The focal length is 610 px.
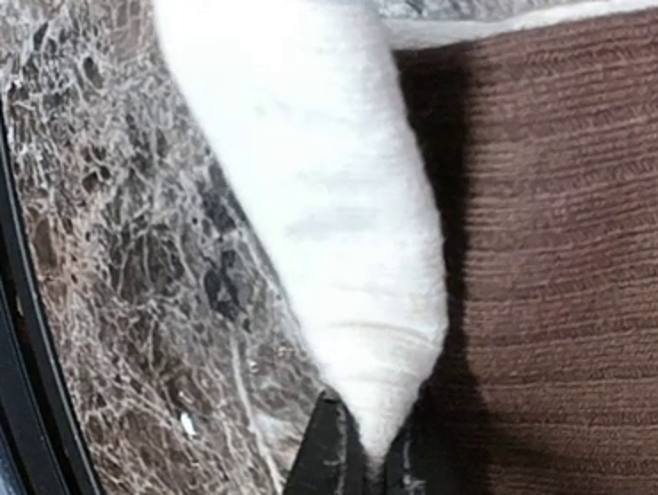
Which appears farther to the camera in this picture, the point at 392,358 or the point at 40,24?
the point at 40,24

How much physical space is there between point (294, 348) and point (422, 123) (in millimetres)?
46

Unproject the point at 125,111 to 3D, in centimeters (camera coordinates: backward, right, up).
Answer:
(-11.3, -4.0, 2.6)

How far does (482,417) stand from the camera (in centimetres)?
8.1

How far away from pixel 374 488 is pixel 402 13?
2.54 inches

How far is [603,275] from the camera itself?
2.78 inches

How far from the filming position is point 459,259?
7.9 centimetres

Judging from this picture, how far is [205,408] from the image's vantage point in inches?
4.63

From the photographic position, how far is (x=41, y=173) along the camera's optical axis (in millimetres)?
131

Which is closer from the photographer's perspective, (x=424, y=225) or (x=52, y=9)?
(x=424, y=225)

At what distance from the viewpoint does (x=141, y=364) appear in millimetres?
125

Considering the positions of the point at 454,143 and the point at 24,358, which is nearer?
the point at 454,143

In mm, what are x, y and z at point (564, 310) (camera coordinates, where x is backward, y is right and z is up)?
(-73, 30, -8)

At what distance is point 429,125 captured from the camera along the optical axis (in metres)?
0.078

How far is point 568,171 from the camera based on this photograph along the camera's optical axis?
7.1 cm

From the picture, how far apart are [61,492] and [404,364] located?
132 mm

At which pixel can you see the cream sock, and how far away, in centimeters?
(580, 280), 7.2 centimeters
